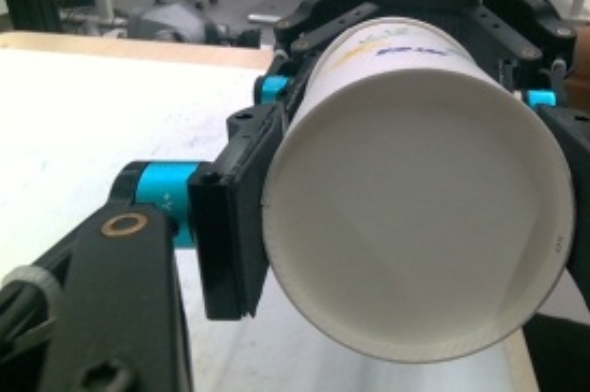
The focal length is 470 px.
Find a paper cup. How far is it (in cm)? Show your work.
Location: (418, 194)
Opposite edges: (285, 139), (563, 265)
Apparent size = √((563 - 285)² + (265 - 139)²) = 305 px
True size ≈ 5.3 cm
Distance from the camera = focal length · true size / apparent size = 470 · 5.3 / 305 = 8.2 cm
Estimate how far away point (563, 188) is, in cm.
7.9
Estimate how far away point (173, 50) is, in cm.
58.2
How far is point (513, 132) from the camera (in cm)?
7.8
